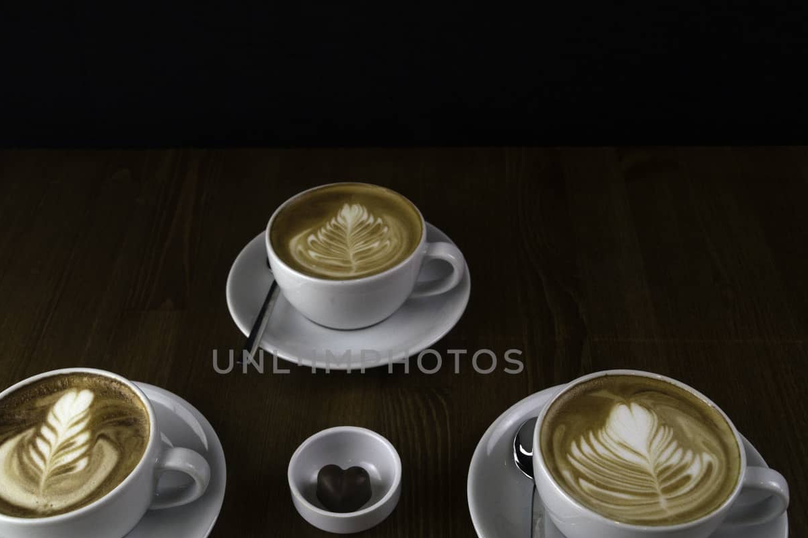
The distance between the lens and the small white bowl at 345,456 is 0.643 m.
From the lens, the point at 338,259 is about 0.695 m away.
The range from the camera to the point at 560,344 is 0.712 m.
